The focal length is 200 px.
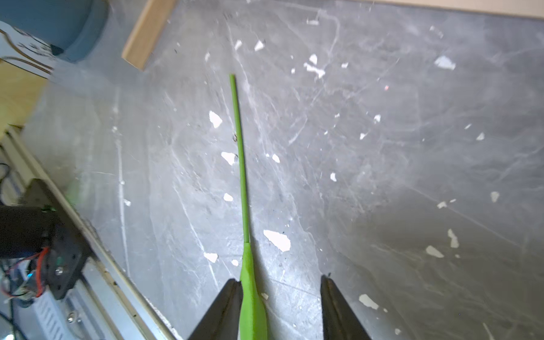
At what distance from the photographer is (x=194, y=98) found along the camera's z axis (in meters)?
0.248

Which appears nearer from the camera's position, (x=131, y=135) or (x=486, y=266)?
(x=486, y=266)

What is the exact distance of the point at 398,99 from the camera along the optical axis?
0.160 m

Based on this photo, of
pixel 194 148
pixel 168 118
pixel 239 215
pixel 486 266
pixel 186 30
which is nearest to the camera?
pixel 486 266

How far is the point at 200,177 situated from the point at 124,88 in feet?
0.686

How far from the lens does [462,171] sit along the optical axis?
0.446 feet

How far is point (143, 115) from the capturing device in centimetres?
28.0

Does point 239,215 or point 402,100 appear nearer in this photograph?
point 402,100

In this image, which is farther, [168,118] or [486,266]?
[168,118]

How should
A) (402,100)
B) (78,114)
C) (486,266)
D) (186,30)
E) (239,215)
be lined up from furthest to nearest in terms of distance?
(78,114) > (186,30) > (239,215) > (402,100) > (486,266)

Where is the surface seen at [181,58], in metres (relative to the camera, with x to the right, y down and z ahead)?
(-0.118, -0.136, 0.272)

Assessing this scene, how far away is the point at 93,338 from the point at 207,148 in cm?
23.8

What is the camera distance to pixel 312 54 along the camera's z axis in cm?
19.8

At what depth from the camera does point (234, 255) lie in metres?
0.187

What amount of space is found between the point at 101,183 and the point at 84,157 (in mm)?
67

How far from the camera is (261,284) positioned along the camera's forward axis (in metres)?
0.172

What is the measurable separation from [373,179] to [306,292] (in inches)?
3.81

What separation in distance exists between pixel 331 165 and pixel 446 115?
86 millimetres

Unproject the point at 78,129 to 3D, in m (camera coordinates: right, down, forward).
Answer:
(-0.314, -0.061, 0.338)

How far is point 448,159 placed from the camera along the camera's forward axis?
140 millimetres

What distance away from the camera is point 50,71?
458mm

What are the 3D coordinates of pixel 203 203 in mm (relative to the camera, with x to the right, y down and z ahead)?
(-71, 32, 212)

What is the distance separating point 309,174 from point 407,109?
8.7 centimetres
